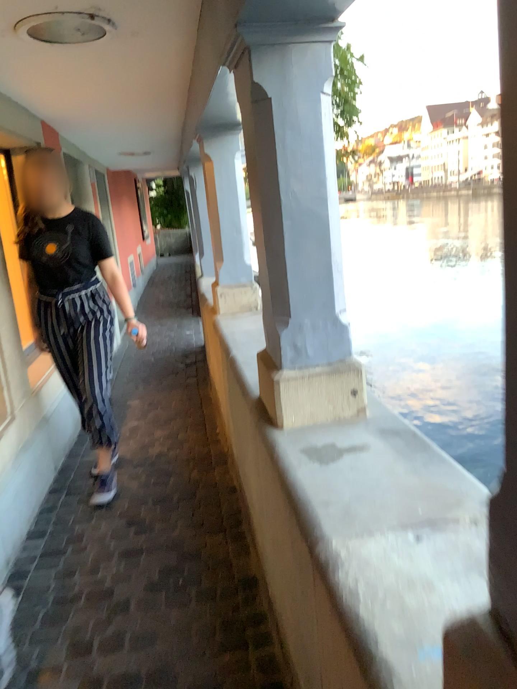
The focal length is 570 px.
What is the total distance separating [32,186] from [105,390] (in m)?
1.05

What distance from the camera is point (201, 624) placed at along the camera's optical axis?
195cm

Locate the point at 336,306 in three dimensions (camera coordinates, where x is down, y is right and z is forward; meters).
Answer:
(-0.09, 0.24, 1.72)

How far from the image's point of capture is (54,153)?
2799 mm

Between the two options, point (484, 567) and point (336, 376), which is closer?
point (484, 567)

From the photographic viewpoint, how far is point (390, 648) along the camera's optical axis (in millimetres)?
873

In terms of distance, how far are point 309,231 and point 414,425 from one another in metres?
0.64

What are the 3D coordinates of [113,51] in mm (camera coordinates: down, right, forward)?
(-1280, -646, 2574)

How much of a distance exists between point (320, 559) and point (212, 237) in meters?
2.80

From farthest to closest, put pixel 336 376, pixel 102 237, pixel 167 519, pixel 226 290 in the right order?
pixel 226 290 → pixel 102 237 → pixel 167 519 → pixel 336 376

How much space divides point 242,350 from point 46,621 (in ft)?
4.34

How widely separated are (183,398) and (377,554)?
11.0ft

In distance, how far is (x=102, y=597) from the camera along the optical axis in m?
2.12

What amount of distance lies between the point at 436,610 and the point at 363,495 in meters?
0.39

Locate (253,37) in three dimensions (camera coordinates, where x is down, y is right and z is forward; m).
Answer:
(-0.79, -0.01, 1.51)

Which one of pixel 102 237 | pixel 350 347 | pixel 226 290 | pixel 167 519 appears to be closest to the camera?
pixel 350 347

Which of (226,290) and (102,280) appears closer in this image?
(102,280)

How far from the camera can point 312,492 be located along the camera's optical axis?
134 centimetres

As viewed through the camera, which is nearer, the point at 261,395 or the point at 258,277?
the point at 258,277

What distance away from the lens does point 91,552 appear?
241 cm

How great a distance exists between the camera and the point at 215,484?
2.97m

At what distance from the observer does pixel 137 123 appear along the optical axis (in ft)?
13.9

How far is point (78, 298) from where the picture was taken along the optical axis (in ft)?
9.30
